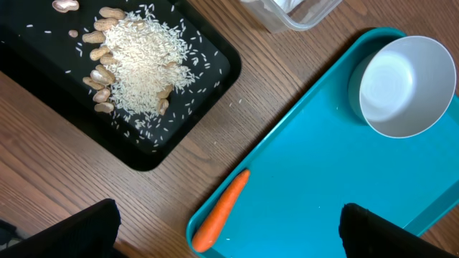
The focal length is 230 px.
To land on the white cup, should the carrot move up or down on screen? up
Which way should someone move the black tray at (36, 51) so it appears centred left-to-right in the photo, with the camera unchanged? right
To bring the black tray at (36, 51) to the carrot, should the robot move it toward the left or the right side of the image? right
